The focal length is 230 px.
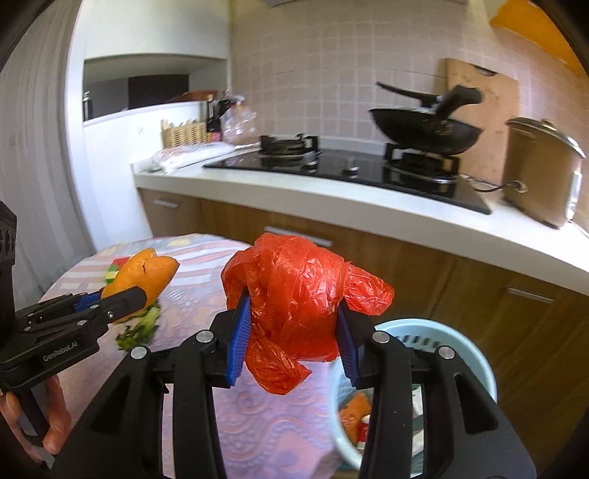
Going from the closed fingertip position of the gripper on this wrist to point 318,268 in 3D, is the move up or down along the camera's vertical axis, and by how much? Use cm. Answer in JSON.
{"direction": "up", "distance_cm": 2.3}

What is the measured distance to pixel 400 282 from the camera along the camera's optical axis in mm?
382

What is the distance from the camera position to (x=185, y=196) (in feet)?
1.89

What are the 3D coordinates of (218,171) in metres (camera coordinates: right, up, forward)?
(-0.193, 0.176, 0.542)

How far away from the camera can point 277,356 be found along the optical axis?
3.98 inches

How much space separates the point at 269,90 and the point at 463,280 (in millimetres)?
1039

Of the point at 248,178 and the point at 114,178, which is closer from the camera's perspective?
the point at 248,178

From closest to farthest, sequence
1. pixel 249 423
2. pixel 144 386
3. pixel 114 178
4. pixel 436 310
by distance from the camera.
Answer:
1. pixel 144 386
2. pixel 249 423
3. pixel 436 310
4. pixel 114 178

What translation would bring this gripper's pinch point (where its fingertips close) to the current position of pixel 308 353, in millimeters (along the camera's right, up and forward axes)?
(6, -20, -26)

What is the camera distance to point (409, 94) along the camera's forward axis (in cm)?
44.0

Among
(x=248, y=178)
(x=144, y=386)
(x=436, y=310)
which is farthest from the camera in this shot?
(x=248, y=178)

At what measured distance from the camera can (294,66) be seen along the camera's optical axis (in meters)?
0.78

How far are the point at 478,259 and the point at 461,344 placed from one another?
0.473 feet

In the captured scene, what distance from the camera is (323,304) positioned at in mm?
97

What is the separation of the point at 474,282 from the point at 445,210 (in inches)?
5.64

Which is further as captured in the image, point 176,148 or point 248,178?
point 176,148

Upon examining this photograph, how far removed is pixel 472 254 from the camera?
0.896 feet

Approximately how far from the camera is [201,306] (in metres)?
0.30

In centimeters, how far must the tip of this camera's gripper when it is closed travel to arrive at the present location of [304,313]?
3.3

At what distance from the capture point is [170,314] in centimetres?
28.4

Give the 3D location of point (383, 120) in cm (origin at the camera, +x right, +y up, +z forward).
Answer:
(21.0, 28.1, 45.0)

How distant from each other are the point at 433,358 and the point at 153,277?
0.18m

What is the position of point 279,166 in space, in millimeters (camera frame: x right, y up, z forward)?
(-32, 174, 516)

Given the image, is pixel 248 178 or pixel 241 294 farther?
pixel 248 178

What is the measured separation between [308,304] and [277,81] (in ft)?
3.48

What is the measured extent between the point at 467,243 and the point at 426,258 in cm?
8.1

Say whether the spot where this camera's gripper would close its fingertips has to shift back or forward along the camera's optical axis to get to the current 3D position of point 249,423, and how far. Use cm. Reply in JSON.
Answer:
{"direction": "forward", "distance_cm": 3.8}
